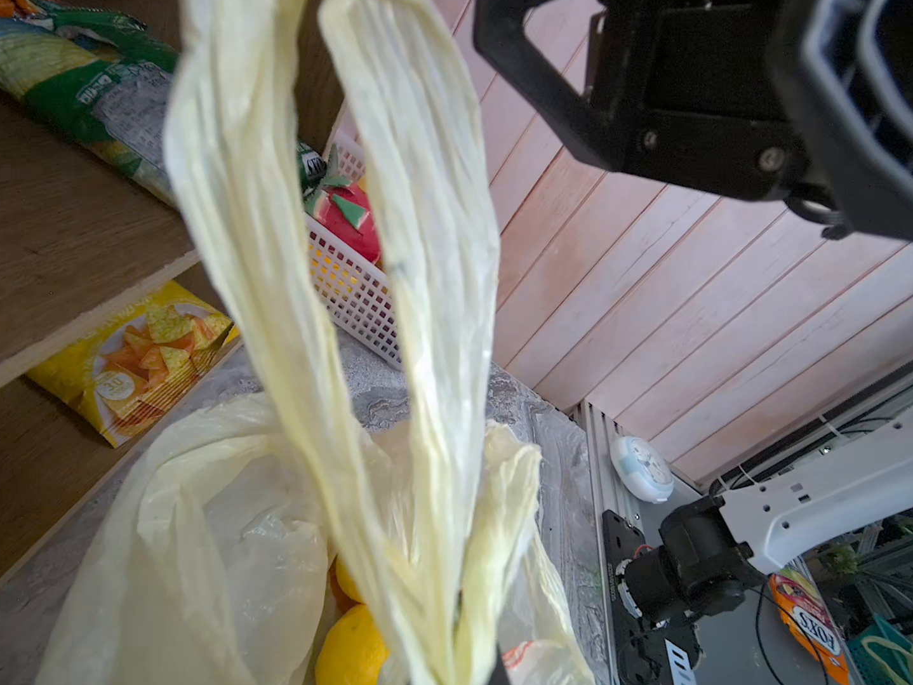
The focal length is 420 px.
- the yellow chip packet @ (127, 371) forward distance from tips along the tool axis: 195 millimeters
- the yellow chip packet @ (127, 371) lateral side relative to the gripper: left
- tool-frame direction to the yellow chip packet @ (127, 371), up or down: down
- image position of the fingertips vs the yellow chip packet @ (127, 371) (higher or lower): lower
